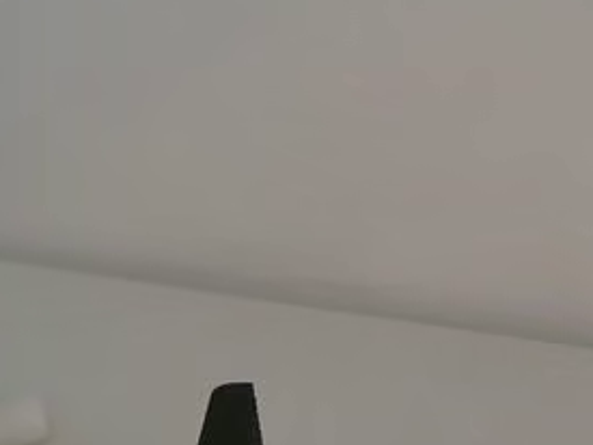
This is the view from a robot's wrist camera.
<question>Tell me how far into the scene the surface at 365,409 sits, measured from the camera.</question>
<answer>roughly 39.7 cm</answer>
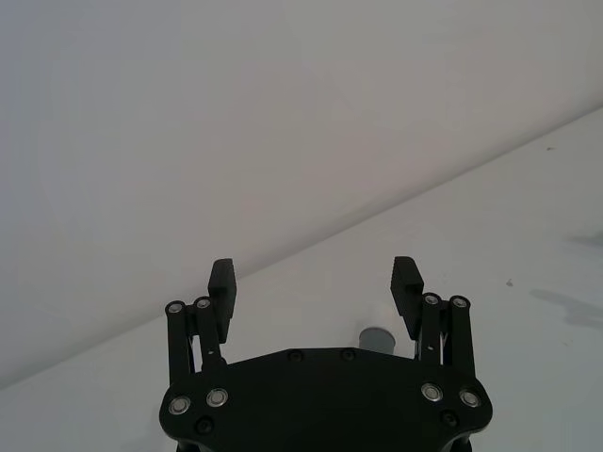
<question>Tell me how far into the scene the surface at 23,65 sits, measured from the camera.</question>
<answer>roughly 25.2 cm</answer>
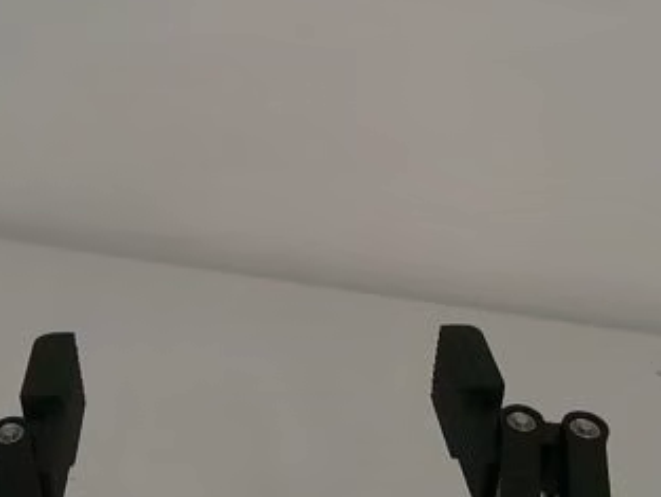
<question>Tell me how far into the scene the surface at 115,339 sits, measured from the camera.</question>
<answer>roughly 40.4 cm</answer>
